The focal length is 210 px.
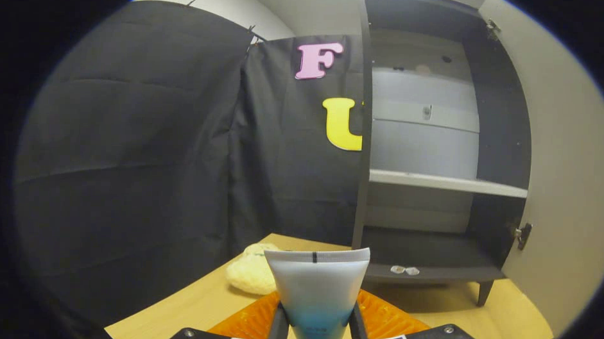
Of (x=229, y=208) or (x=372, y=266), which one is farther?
(x=229, y=208)

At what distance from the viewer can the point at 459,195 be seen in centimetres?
47.0

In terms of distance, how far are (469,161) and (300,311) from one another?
65.6 centimetres

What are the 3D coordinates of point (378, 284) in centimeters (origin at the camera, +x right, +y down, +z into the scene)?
(17.9, 31.1, 40.4)

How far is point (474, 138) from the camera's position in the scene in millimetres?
481

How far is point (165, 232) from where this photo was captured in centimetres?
67.4

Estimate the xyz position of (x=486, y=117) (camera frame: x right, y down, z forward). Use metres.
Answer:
(0.526, -0.207, 0.422)

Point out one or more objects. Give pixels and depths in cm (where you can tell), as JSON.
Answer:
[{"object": "open cabinet", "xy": [438, 184], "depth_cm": 28.2}, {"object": "tube", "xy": [317, 293], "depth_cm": 8.6}, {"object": "table", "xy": [502, 322]}]

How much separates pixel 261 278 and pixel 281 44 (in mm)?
1418

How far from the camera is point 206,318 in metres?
0.278

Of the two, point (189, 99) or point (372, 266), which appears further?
point (189, 99)

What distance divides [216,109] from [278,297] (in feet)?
3.347

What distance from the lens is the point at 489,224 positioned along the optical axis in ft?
1.150

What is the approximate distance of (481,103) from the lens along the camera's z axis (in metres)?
0.447

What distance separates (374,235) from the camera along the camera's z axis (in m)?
0.462

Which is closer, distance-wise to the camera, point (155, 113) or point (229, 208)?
point (155, 113)

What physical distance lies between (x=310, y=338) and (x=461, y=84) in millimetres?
797

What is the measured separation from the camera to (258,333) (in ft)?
0.231
